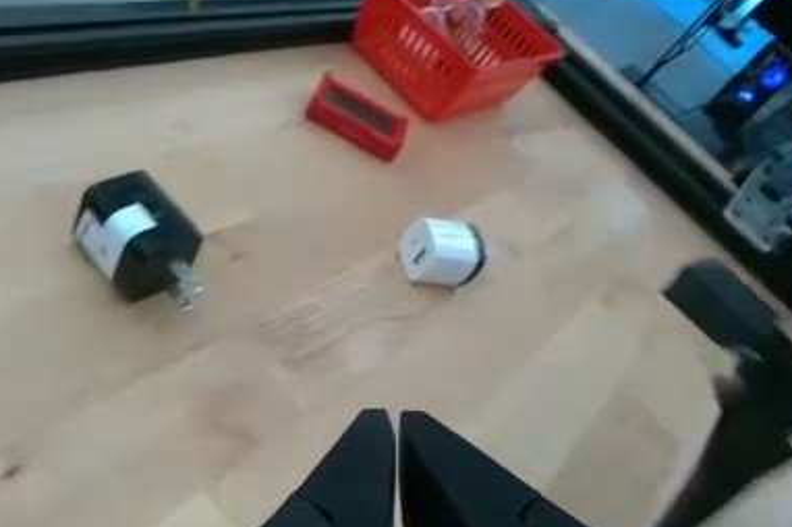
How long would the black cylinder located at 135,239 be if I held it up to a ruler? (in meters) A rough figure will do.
About 0.06m

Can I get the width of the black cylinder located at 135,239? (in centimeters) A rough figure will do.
About 4cm

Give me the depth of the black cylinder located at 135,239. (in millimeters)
About 244mm

